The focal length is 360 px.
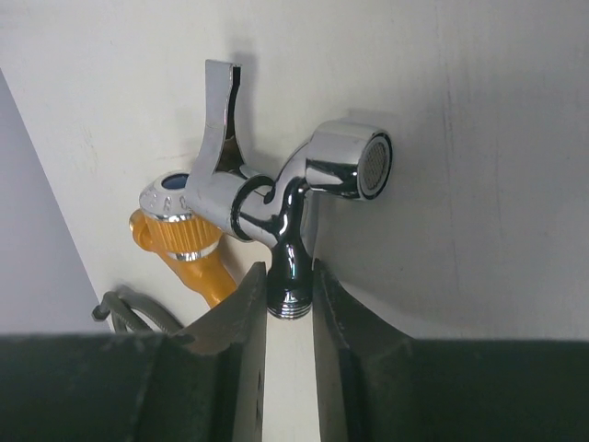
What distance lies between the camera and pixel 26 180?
56.1 centimetres

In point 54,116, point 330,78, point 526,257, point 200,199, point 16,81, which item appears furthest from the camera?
point 16,81

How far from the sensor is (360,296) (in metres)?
0.142

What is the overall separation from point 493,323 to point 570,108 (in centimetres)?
6.2

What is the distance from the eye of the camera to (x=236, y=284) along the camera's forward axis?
0.676ft

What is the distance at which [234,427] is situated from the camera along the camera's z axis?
0.237 feet

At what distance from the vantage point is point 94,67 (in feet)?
0.814

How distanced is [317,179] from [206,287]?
11.2 cm

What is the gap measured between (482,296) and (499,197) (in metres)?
0.031

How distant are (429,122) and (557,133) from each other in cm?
3.0

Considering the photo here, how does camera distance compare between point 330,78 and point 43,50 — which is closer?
point 330,78

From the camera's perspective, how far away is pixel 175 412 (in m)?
0.048

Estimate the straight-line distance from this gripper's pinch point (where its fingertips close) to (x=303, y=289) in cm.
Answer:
1.7

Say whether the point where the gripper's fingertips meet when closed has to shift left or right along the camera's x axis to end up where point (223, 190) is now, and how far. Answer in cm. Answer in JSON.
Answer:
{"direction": "left", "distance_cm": 2.6}

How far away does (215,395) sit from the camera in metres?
0.056

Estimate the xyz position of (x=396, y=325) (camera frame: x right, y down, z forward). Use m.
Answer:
(0.038, 0.037, 0.134)

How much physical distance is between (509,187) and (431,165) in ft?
0.070

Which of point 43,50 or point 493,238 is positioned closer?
point 493,238

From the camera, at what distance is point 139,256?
33.0cm

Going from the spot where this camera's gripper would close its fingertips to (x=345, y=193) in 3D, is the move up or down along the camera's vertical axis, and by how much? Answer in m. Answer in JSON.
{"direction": "up", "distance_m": 0.027}

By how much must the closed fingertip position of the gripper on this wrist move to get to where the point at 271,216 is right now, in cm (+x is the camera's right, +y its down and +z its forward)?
(-0.7, -2.1, -2.6)

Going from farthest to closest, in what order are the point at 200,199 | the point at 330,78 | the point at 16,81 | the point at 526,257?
the point at 16,81 → the point at 200,199 → the point at 330,78 → the point at 526,257

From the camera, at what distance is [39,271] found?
0.580 meters

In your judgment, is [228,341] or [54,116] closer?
[228,341]

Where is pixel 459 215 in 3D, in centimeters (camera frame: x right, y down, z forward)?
(4.7, -0.3, 10.2)

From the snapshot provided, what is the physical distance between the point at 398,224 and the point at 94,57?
240 mm

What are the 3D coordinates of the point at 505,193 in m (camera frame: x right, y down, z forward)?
(0.054, -0.008, 0.092)
